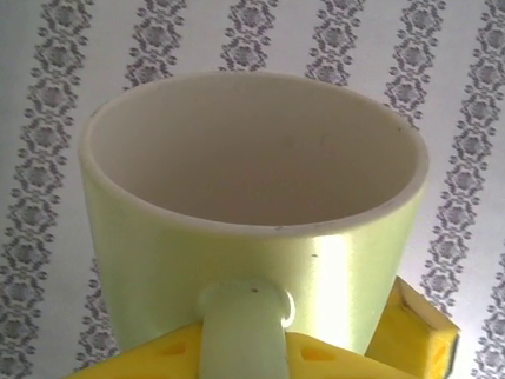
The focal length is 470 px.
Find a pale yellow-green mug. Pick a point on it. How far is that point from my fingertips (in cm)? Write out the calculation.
Where the fingertips would meet: pixel (246, 351), depth ≈ 9.4 cm
Pale yellow-green mug: pixel (252, 197), depth ≈ 15.6 cm
Ahead = object depth − fingertip depth = 15.6 − 9.4 = 6.2 cm
Right of the fingertips ≈ 0.2 cm
Down from the fingertips ≈ -2.9 cm
Total distance = √(ahead² + right² + down²) = √(6.2² + 0.2² + (-2.9)²) = 6.8 cm
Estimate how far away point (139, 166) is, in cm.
13.3
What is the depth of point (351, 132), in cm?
13.4
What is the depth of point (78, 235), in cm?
69.8
